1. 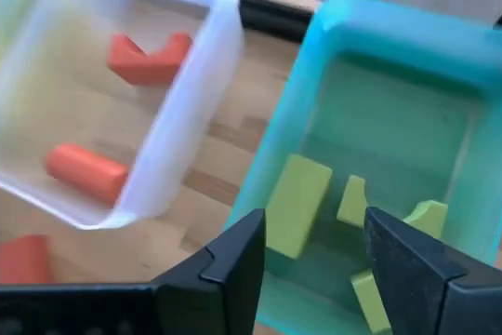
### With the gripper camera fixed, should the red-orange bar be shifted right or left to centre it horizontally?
right

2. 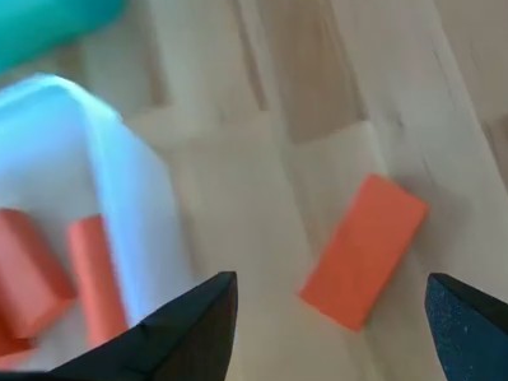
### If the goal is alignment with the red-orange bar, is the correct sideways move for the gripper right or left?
right

